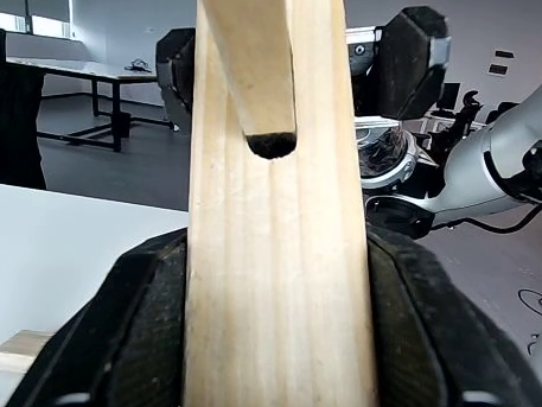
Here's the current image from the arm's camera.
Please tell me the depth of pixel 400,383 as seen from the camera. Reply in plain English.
About 64 mm.

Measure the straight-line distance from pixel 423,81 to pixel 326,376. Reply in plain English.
I get 90 mm.

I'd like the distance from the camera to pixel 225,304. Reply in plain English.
77 mm from the camera.

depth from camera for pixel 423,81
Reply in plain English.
Pixel 423,81 sits about 112 mm away.

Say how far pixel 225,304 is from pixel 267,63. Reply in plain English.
Roughly 49 mm.

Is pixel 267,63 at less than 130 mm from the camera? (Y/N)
Y

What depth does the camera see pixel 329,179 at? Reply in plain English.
Close to 83 mm.

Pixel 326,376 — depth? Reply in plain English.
Estimated at 72 mm.

